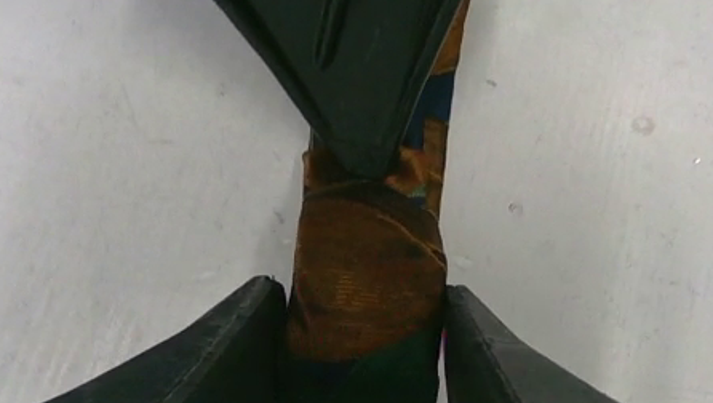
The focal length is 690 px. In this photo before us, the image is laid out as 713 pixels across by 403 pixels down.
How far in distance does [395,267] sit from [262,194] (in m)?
0.062

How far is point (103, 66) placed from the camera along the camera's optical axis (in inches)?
7.92

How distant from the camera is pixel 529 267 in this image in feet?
0.609

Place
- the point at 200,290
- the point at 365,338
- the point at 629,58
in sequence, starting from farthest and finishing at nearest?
the point at 629,58 → the point at 200,290 → the point at 365,338

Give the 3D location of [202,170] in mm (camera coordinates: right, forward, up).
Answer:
(-42, 192, 9)

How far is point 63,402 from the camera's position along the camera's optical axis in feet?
0.271

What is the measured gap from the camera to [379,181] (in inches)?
5.98

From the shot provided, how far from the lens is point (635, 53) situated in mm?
205

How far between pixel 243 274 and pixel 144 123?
0.170 feet

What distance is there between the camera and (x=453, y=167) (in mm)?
193

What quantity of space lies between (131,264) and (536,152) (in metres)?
0.115

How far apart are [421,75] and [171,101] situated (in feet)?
0.272

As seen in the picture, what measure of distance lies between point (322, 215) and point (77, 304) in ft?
0.258

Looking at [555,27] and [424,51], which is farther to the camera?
[555,27]

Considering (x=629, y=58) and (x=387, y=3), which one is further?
(x=629, y=58)

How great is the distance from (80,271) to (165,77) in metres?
0.059

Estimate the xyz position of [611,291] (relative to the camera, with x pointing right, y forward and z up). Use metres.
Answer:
(0.069, 0.184, -0.024)

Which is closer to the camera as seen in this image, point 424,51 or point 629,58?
point 424,51

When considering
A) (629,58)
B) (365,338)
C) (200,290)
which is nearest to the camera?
(365,338)

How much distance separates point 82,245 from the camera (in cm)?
18.6

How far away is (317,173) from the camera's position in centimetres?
15.6

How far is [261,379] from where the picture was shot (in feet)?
0.411

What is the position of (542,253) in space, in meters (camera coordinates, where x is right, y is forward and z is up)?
(0.051, 0.187, -0.014)
